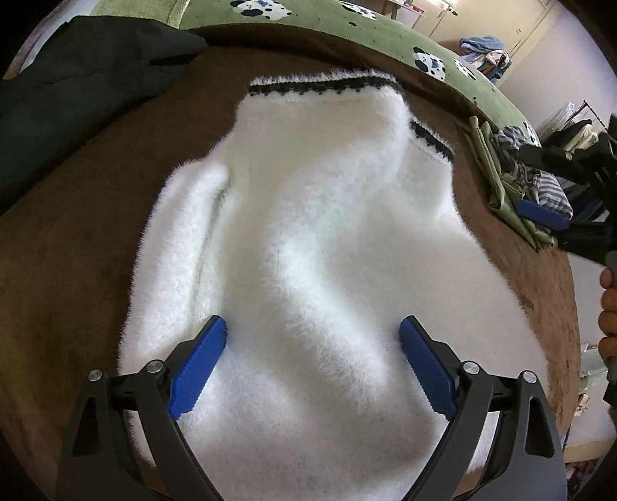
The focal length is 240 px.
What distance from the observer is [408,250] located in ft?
0.483

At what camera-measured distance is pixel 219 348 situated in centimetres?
10.2

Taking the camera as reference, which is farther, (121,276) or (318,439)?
(121,276)

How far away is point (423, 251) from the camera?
0.148 metres

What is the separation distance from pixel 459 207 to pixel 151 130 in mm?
423

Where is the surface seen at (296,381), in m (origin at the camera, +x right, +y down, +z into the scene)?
(-0.006, 0.058, 0.098)

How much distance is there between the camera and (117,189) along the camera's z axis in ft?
0.546

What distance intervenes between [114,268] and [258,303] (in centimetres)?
13.6

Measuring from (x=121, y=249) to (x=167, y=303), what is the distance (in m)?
0.095

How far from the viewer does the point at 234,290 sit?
121 mm

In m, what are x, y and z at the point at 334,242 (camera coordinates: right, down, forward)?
(0.014, -0.007, 0.137)

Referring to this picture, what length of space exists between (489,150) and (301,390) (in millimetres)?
559

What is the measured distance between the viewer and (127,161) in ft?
0.586

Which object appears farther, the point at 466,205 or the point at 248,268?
the point at 466,205

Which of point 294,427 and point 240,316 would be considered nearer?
point 294,427

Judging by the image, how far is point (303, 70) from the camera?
327mm

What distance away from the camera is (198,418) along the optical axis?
8.6cm

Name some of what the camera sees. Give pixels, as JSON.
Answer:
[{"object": "green spotted cover", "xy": [347, 30]}, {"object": "fluffy white sweater", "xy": [308, 246]}, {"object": "brown blanket", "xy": [69, 246]}, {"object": "black garment", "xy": [77, 100]}]
